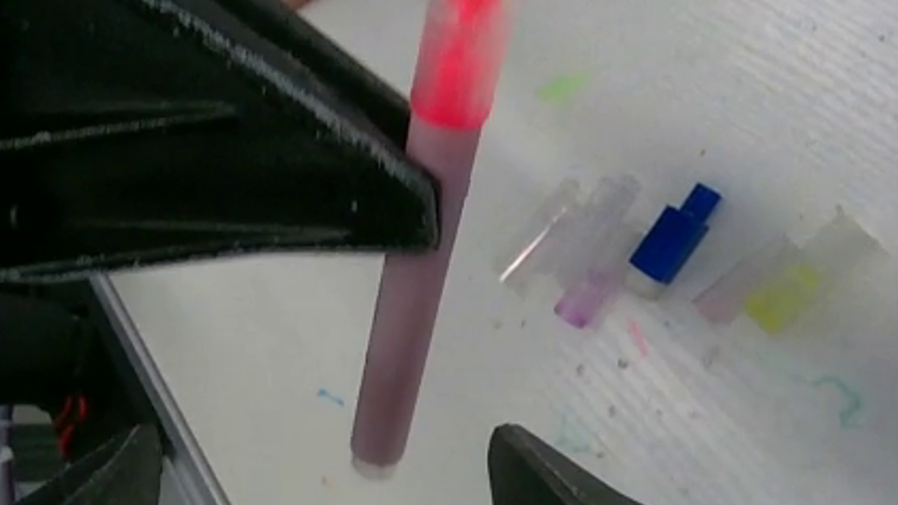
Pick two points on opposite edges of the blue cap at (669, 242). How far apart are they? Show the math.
Actual size ≈ 3.3 cm
Endpoints: (647, 274), (710, 188)
Size in pixels = √((710 − 647)² + (274 − 188)²) = 107 px
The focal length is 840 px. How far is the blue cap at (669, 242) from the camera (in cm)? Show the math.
Depth = focal length × actual size / size in pixels = 840 × 3.3 / 107 = 25.9 cm
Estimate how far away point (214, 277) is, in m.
0.430
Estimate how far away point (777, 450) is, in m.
0.248
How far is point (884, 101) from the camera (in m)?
0.239
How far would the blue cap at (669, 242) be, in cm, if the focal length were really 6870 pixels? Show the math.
Depth = focal length × actual size / size in pixels = 6870 × 3.3 / 107 = 211.9 cm
